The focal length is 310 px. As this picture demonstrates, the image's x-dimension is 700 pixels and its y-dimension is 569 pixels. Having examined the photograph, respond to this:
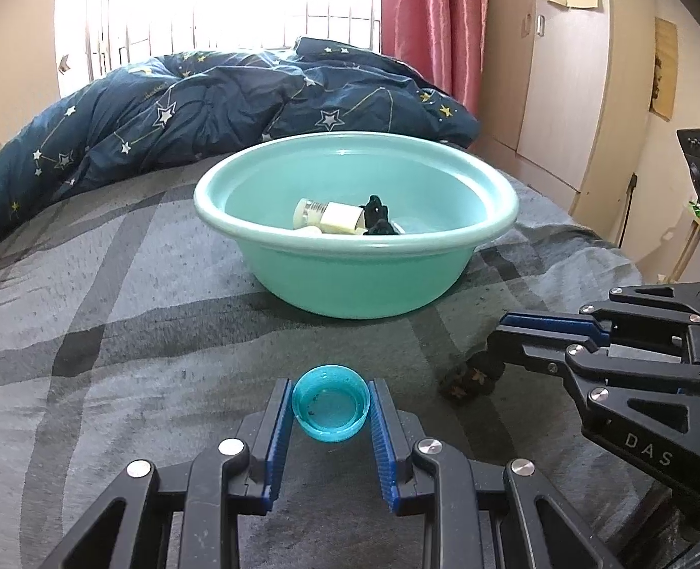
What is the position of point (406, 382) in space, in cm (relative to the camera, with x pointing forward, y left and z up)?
(19.5, -3.8, -6.3)

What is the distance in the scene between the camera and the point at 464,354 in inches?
8.40

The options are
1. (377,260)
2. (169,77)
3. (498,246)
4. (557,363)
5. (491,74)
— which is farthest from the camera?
(491,74)

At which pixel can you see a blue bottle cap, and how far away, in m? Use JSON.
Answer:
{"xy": [330, 403], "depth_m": 0.118}

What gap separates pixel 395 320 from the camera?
0.237 m

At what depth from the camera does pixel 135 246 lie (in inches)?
12.37

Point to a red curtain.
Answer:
(429, 24)

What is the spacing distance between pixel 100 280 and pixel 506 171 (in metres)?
1.423

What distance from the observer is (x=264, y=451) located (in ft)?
0.242

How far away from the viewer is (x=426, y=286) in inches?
8.47

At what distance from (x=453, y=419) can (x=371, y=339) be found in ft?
0.271

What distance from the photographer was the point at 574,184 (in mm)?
852

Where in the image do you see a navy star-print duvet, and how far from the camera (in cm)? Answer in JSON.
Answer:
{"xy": [212, 109], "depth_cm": 52.3}

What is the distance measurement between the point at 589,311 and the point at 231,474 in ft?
0.531

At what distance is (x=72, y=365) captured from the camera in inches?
7.07

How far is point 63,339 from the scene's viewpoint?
19.9 centimetres

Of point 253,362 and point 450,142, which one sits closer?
point 253,362

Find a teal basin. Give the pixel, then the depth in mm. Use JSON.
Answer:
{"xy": [348, 287], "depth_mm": 198}

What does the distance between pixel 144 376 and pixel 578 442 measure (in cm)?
31.3

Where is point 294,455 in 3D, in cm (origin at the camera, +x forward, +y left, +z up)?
(15.1, 3.0, -9.4)

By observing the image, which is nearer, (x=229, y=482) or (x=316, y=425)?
(x=229, y=482)
